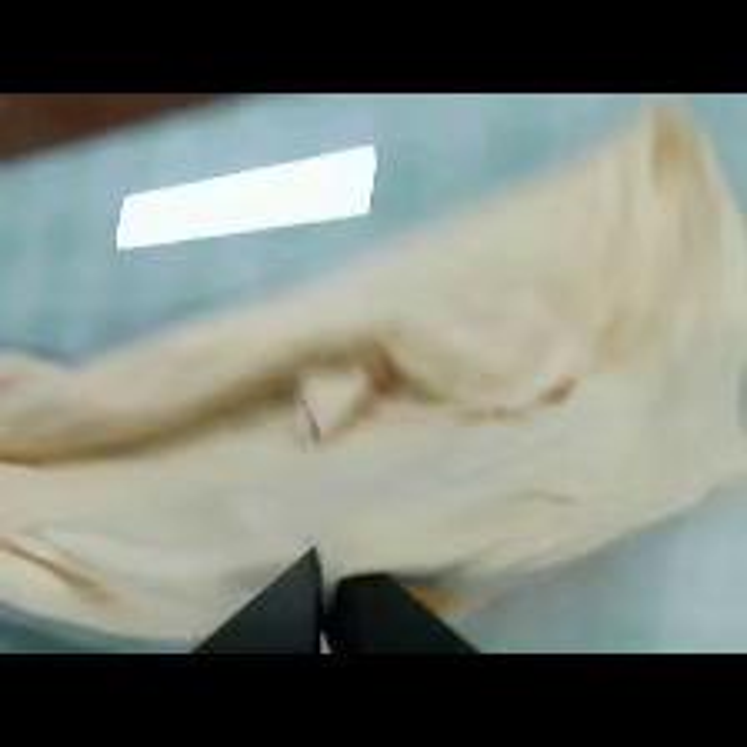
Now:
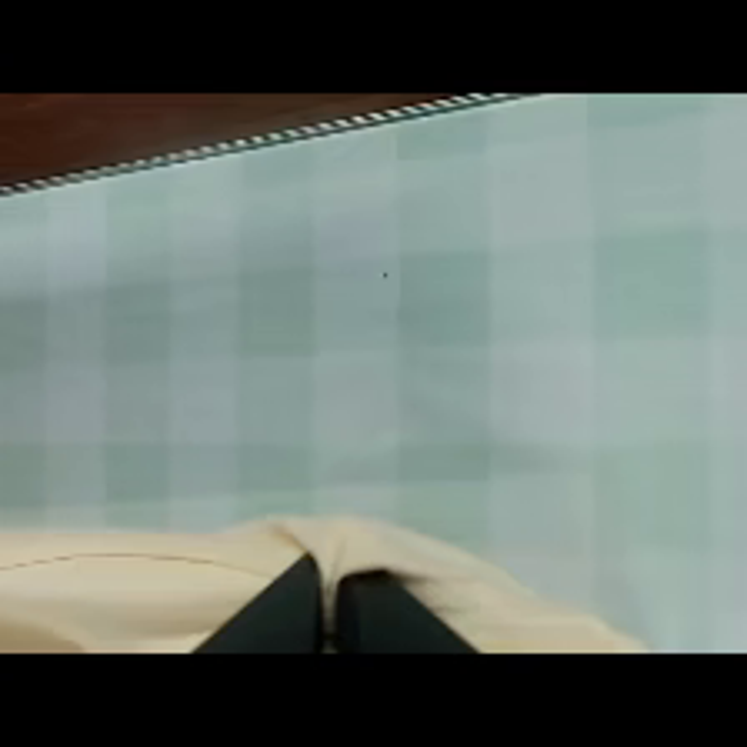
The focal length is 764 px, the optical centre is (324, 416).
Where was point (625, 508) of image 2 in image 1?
out of view
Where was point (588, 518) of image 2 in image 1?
out of view
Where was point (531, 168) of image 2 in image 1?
out of view
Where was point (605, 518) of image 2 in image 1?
out of view
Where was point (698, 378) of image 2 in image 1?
out of view
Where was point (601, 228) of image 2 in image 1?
out of view
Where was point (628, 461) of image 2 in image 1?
out of view
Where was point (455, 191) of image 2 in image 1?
out of view
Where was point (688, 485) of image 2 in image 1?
out of view
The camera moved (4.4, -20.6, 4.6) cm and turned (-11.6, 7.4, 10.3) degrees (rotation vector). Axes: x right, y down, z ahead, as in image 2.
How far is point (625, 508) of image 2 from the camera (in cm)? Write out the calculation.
In image 1: out of view, so can't triangulate
Estimated depth ~ 27.9 cm
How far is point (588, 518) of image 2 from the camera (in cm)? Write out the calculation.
In image 1: out of view, so can't triangulate
Estimated depth ~ 28.5 cm
